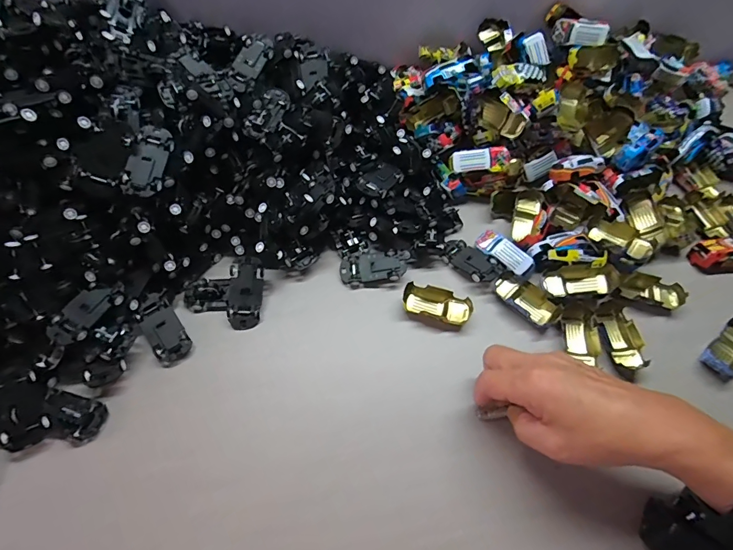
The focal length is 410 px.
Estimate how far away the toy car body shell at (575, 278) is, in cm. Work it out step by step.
Edge pixels: (541, 282), (619, 279)
Real size ≈ 7.6 cm
Apparent size = √((619 − 541)² + (282 − 279)²) = 78 px
Depth = focal length × real size ÷ apparent size = 410 × 7.6 ÷ 78 = 39.9 cm
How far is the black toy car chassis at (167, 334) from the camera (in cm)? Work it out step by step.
Edge pixels: (145, 296), (181, 360)
Real size ≈ 6.5 cm
Apparent size = √((181 − 145)² + (360 − 296)²) = 73 px
Depth = focal length × real size ÷ apparent size = 410 × 6.5 ÷ 73 = 36.5 cm
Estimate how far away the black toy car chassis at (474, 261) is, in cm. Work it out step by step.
Edge pixels: (445, 244), (498, 277)
Real size ≈ 6.3 cm
Apparent size = √((498 − 445)² + (277 − 244)²) = 62 px
Depth = focal length × real size ÷ apparent size = 410 × 6.3 ÷ 62 = 41.7 cm
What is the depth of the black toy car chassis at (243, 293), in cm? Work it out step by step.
Edge pixels: (249, 257), (241, 330)
Real size ≈ 6.8 cm
Apparent size = √((249 − 241)² + (330 − 257)²) = 73 px
Depth = focal length × real size ÷ apparent size = 410 × 6.8 ÷ 73 = 38.2 cm
